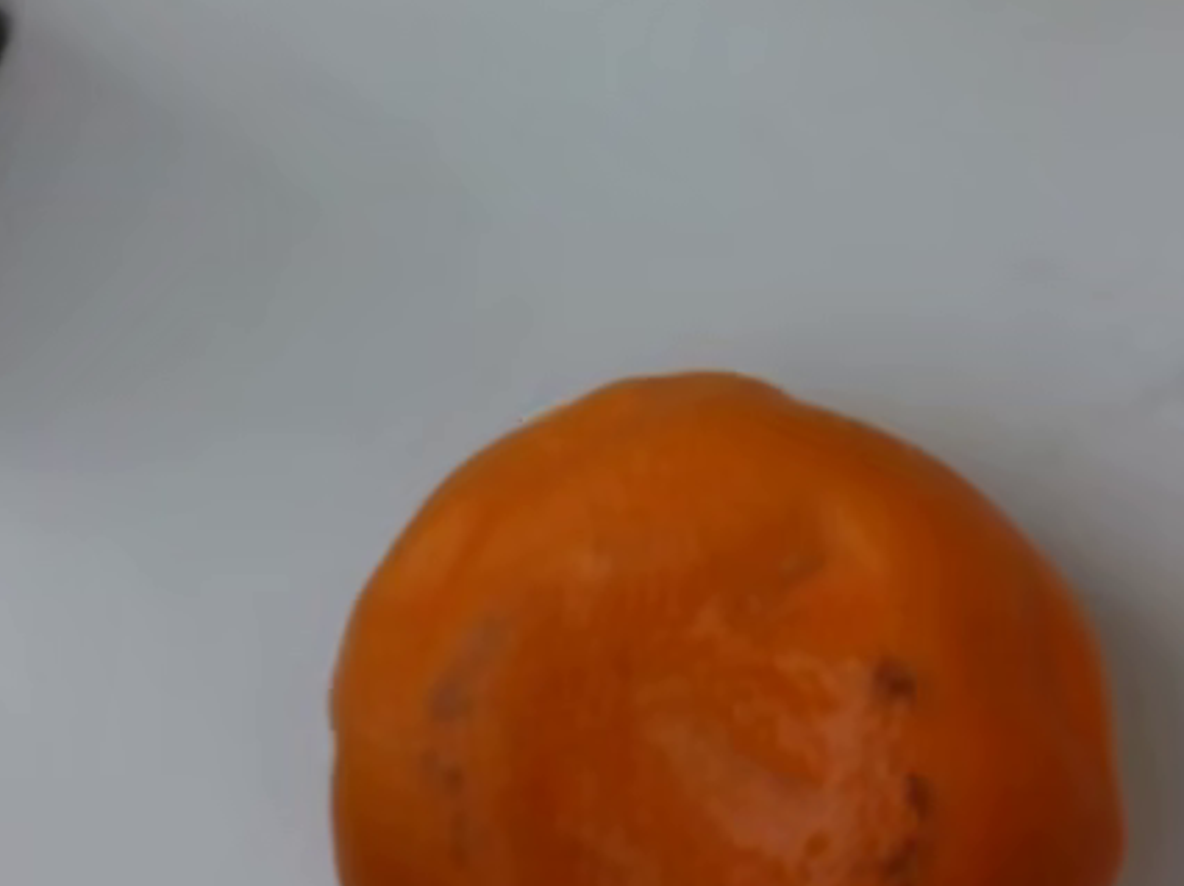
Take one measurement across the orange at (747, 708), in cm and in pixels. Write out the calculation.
Real span ~ 6.9 cm
Edges: (332, 708), (1107, 708)
Span in the image = 1107 - 332 = 775 px
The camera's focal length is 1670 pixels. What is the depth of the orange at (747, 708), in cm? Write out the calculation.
Distance from the camera = focal length * real span / span in the image = 1670 * 6.9 / 775 = 14.9 cm
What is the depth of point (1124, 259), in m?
0.190
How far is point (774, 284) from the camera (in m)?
0.199
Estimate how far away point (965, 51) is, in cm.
20.0
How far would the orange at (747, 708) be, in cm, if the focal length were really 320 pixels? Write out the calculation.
Distance from the camera = focal length * real span / span in the image = 320 * 6.9 / 775 = 2.8 cm
